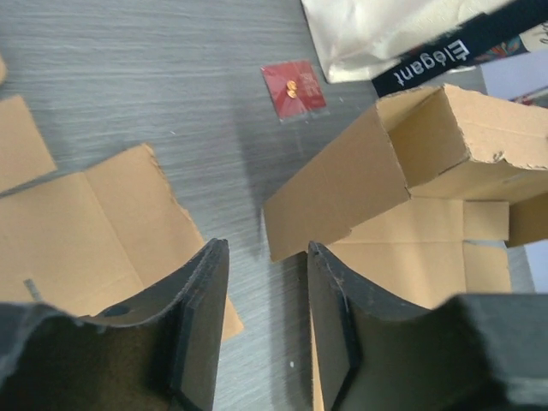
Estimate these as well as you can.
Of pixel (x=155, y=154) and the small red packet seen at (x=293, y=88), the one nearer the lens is pixel (x=155, y=154).
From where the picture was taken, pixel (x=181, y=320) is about 70 mm away.
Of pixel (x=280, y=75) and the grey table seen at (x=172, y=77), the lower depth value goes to the grey table seen at (x=172, y=77).
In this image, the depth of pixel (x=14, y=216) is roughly 239 mm.
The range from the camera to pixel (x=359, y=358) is 62 mm.
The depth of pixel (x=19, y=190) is 244 mm.
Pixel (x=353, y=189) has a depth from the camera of 221 mm.
